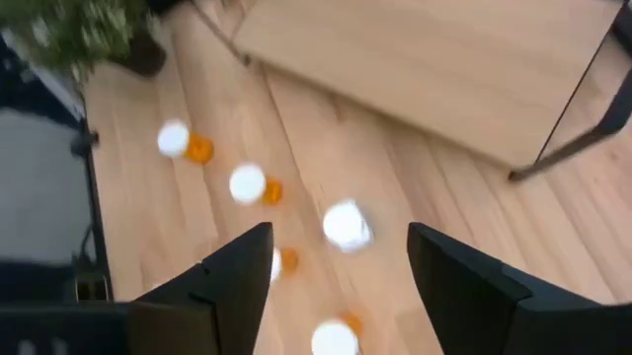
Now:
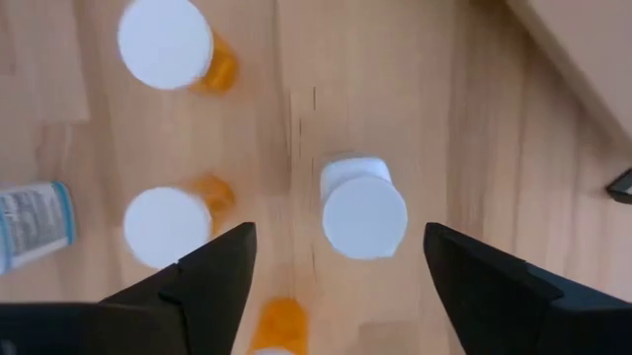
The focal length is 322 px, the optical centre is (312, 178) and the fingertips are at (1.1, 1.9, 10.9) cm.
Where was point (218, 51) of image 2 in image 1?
[270, 182]
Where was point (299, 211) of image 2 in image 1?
[334, 254]
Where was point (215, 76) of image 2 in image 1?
[271, 192]
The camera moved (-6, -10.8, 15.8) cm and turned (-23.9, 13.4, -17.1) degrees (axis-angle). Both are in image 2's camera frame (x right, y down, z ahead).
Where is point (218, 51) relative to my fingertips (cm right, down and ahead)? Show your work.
Match in image 1: (270, 182)
Lens distortion: small
With the camera's turn undone = (270, 182) rotated by (23.9, -13.4, 17.1) degrees = (204, 9)
Disparity in y = 9 - 51 = -42 px
Pixels from centre = 9 - 178 = -169 px
Depth = (focal length * move down - pixels from centre * move ahead) / disparity = (322 * (-10.8) - (-169) * 15.8) / (-42) = (-3477.6 - (-2670.2)) / (-42) = -807.4 / (-42) = 19.2 cm
Right of the camera = (x - centre x) * depth / focal length = (218 - 312) * 19.2 / 322 = -5.6 cm
Down from the camera = (y - centre y) * depth / focal length = (51 - 178) * 19.2 / 322 = -7.6 cm
Offset = (right, down, depth) - fingertips = (-5.6, -7.6, 19.2) - (1.1, 1.9, 10.9) = (-6.7, -9.5, 8.3) cm
Between the fingers? no
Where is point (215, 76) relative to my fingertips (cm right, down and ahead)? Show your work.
Match in image 1: (271, 192)
Lens distortion: small
With the camera's turn undone = (271, 192) rotated by (23.9, -13.4, 17.1) degrees = (203, 22)
Disparity in y = 22 - 76 = -54 px
Pixels from centre = 22 - 178 = -156 px
Depth = (focal length * move down - pixels from centre * move ahead) / disparity = (322 * (-10.8) - (-156) * 15.8) / (-54) = (-3477.6 - (-2464.8)) / (-54) = -1012.8 / (-54) = 18.8 cm
Right of the camera = (x - centre x) * depth / focal length = (215 - 312) * 18.8 / 322 = -5.7 cm
Down from the camera = (y - centre y) * depth / focal length = (76 - 178) * 18.8 / 322 = -6.0 cm
Offset = (right, down, depth) - fingertips = (-5.7, -6.0, 18.8) - (1.1, 1.9, 10.9) = (-6.8, -7.9, 7.9) cm
Between the fingers? no
